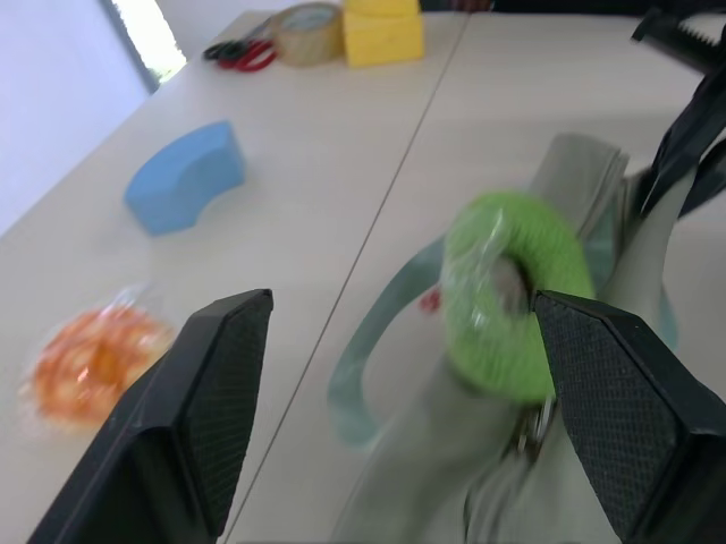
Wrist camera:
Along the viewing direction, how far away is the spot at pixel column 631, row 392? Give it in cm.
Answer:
6.8 cm
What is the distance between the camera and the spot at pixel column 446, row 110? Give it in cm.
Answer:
50.6 cm
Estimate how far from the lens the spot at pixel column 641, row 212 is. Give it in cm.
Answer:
19.7 cm
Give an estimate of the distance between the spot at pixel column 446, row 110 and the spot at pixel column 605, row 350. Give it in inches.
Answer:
18.8 in
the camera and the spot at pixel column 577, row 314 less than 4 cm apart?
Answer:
no
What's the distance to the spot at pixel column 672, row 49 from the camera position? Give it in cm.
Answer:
23.7 cm
